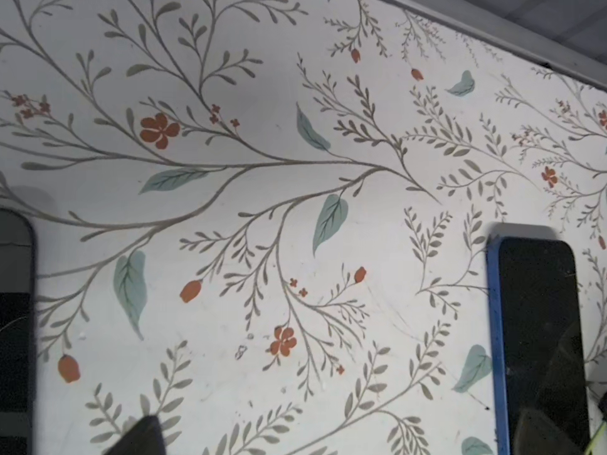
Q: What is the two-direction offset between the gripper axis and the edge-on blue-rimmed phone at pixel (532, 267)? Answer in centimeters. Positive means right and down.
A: (12, 7)
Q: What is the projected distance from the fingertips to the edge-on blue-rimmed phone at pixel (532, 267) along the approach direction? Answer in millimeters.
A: 156
